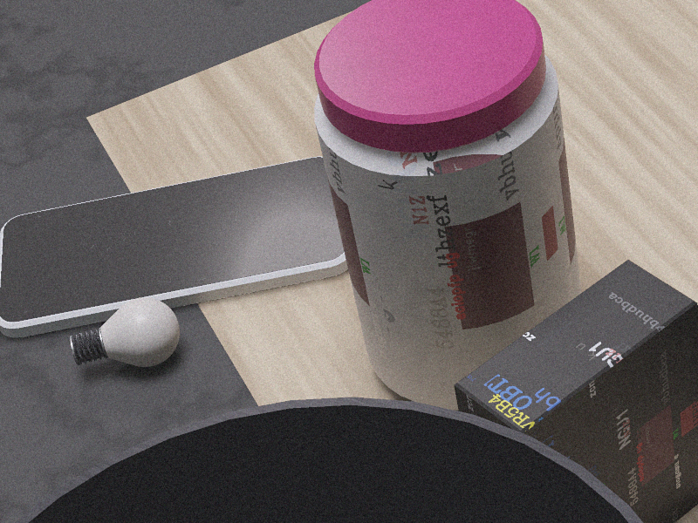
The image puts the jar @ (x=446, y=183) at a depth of 57 cm.
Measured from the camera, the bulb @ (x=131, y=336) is 68 cm away.
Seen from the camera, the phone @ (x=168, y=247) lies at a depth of 73 cm.
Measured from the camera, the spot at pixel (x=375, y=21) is 60 cm away.
